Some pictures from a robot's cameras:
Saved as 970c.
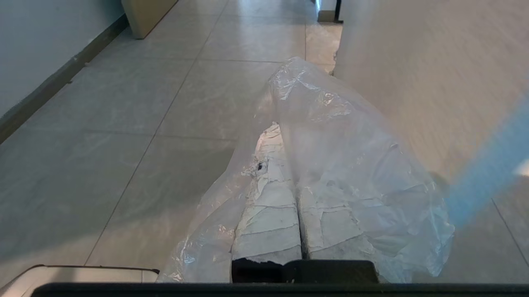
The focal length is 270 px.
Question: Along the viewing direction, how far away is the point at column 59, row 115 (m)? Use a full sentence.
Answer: The z-distance from the camera to the point at column 59, row 115 is 1.17 meters.

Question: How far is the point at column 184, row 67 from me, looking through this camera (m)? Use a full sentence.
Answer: Along the camera's viewing axis, the point at column 184, row 67 is 1.43 meters out.

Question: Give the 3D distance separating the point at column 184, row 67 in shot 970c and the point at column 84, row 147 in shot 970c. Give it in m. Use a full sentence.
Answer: As the crow flies, the point at column 184, row 67 in shot 970c to the point at column 84, row 147 in shot 970c is 0.65 meters.

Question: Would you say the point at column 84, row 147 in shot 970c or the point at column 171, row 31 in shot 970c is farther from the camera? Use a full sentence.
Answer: Of the point at column 84, row 147 in shot 970c and the point at column 171, row 31 in shot 970c, the one with the larger depth is the point at column 171, row 31 in shot 970c.

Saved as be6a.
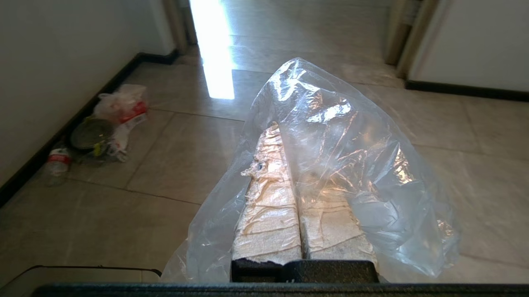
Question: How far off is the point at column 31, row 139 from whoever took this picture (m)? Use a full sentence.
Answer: Judging by eye, the point at column 31, row 139 is 0.94 meters from the camera.

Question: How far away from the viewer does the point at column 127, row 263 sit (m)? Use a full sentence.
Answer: The point at column 127, row 263 sits 0.74 meters from the camera.

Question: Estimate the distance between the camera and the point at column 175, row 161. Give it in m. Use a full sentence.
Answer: The camera is separated from the point at column 175, row 161 by 0.98 meters.

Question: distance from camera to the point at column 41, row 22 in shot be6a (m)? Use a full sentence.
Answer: The scene depth at the point at column 41, row 22 in shot be6a is 0.91 meters.

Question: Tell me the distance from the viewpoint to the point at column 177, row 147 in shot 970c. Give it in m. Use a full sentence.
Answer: The camera's distance to the point at column 177, row 147 in shot 970c comes out to 1.03 meters.

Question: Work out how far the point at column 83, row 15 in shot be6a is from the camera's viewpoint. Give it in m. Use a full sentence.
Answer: From the lens, the point at column 83, row 15 in shot be6a is about 1.06 meters away.

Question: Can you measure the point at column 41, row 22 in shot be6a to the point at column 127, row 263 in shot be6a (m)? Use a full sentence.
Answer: The point at column 127, row 263 in shot be6a lies at a distance from the point at column 41, row 22 in shot be6a of about 0.86 meters.

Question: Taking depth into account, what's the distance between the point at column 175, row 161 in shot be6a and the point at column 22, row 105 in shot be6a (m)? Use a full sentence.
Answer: The point at column 175, row 161 in shot be6a and the point at column 22, row 105 in shot be6a sit about 0.53 meters from each other.

